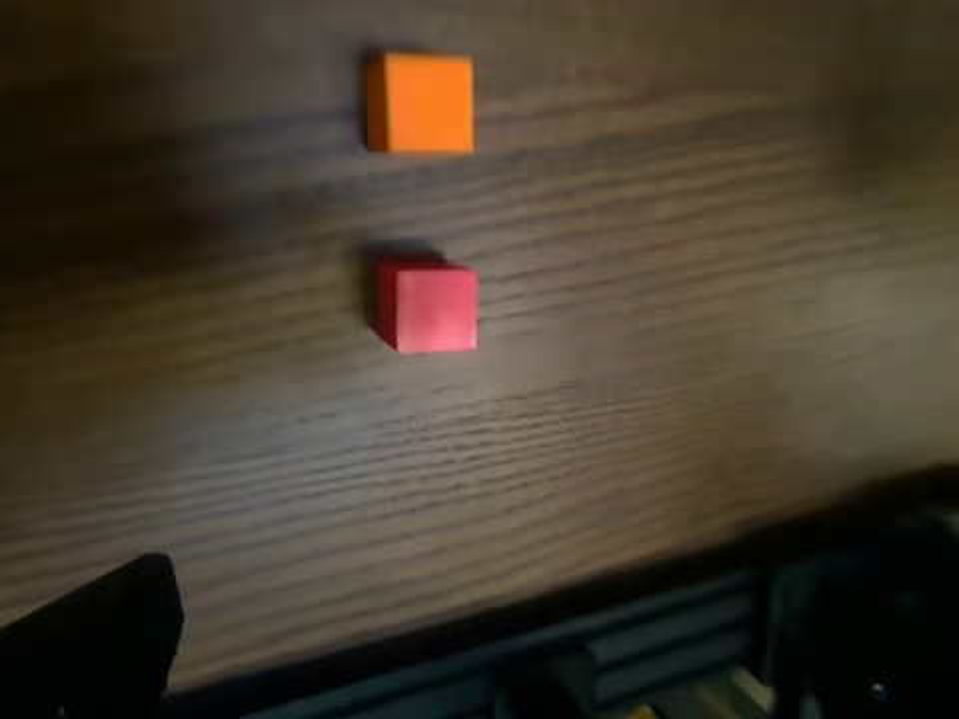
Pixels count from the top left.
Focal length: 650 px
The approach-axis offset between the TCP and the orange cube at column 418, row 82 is 12.5 centimetres.
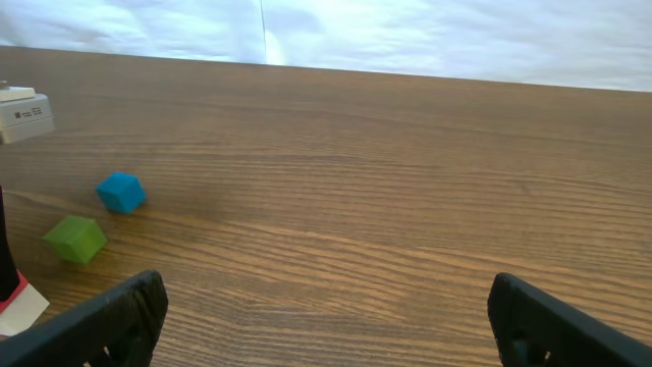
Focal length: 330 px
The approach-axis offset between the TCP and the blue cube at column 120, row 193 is 18.7 centimetres.
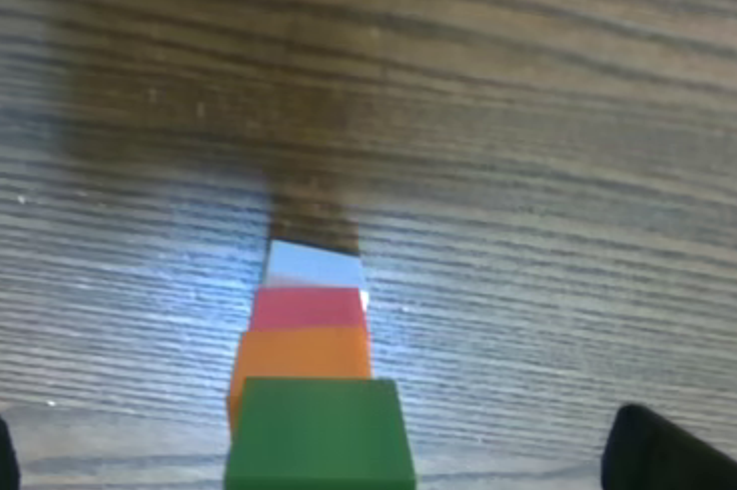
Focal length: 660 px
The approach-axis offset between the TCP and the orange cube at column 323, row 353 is 2.9 centimetres.
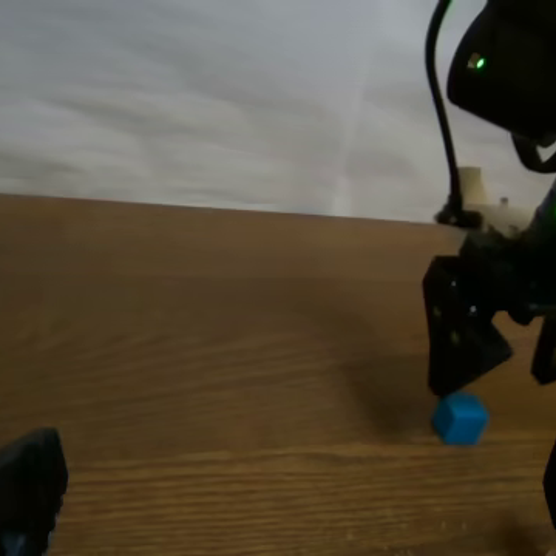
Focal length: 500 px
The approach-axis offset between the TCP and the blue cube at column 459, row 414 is 20.2 centimetres.
